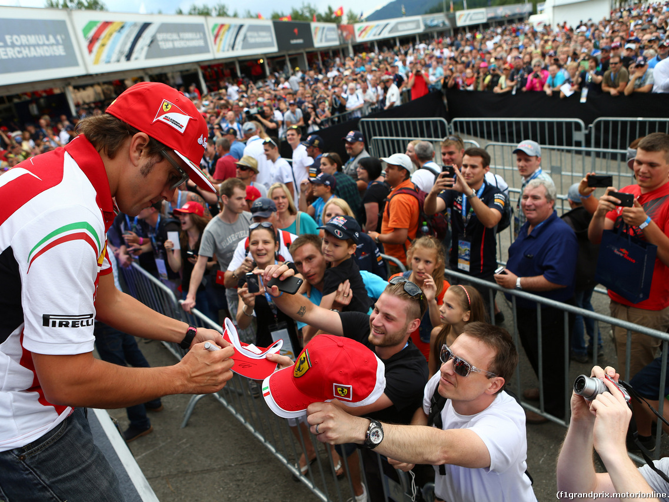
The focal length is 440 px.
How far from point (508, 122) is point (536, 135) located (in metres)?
1.48

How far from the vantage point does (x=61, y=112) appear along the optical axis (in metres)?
19.5

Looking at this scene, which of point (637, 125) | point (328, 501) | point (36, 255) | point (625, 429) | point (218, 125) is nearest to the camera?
point (36, 255)

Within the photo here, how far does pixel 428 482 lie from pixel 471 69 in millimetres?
17343

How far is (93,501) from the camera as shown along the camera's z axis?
1592 millimetres

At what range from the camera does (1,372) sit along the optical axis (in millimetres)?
1375

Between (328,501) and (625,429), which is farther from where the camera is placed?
(328,501)

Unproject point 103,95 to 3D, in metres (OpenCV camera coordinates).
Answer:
(-11.05, -7.42, 20.90)

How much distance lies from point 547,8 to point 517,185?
35.4m

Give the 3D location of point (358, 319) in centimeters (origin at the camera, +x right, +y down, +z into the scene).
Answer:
(15, 44, 285)

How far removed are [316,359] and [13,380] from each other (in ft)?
3.38

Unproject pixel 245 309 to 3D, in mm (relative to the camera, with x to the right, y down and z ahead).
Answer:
(-734, 482, 3622)

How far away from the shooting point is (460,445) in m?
1.79

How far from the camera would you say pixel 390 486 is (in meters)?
2.43

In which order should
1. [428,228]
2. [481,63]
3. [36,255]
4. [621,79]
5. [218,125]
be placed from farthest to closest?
[481,63] > [218,125] > [621,79] > [428,228] > [36,255]

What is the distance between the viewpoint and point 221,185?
474cm

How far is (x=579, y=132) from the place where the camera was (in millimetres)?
10298

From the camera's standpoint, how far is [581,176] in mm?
8270

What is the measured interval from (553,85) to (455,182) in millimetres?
10292

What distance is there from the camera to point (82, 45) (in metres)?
17.5

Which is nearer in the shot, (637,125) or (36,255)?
(36,255)

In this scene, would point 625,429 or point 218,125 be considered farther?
point 218,125

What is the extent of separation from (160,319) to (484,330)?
5.22 feet
